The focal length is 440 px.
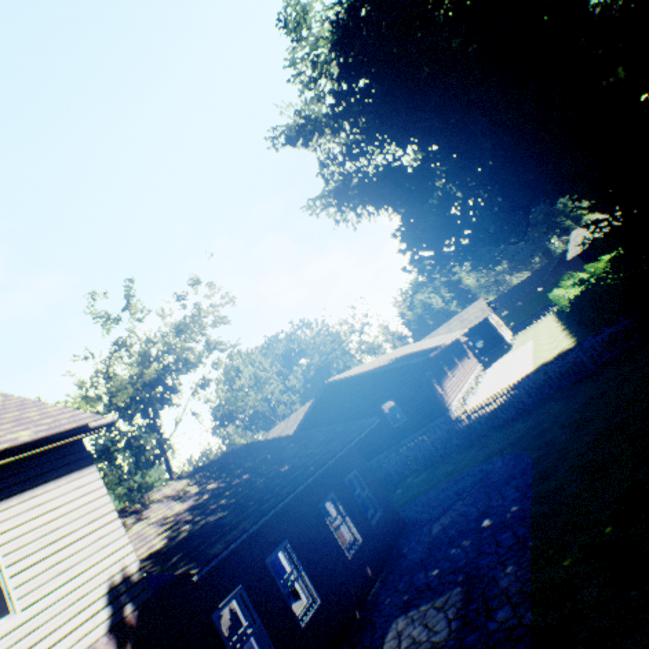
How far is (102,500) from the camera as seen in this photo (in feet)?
27.9

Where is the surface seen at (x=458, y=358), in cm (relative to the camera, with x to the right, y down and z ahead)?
(1147, 280, 4042)

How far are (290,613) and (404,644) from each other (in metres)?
2.53

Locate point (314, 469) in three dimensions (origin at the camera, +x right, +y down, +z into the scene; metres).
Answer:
(-0.32, 3.83, 12.29)

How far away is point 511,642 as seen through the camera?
25.4ft

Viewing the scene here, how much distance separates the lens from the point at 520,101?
24275mm

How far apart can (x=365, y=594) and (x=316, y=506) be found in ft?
8.19

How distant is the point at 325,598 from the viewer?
11617 mm

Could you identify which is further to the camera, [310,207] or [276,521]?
[310,207]

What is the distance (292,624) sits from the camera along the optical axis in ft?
34.0

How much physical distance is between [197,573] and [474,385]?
3455 centimetres

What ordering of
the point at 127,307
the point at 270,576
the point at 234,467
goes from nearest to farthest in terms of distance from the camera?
the point at 270,576
the point at 234,467
the point at 127,307

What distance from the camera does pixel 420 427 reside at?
28384mm

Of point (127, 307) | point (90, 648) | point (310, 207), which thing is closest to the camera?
point (90, 648)

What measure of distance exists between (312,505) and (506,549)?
16.8 feet

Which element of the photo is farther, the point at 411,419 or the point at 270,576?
the point at 411,419

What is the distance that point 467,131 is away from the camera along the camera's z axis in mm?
27920

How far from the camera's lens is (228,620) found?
48.5ft

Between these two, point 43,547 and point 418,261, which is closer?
point 43,547

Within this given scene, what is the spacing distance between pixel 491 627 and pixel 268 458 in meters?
8.53

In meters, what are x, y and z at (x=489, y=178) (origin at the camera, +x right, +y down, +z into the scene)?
(8.94, -8.09, 24.56)

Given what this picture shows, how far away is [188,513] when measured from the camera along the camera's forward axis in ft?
37.4

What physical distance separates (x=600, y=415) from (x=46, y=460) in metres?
15.2
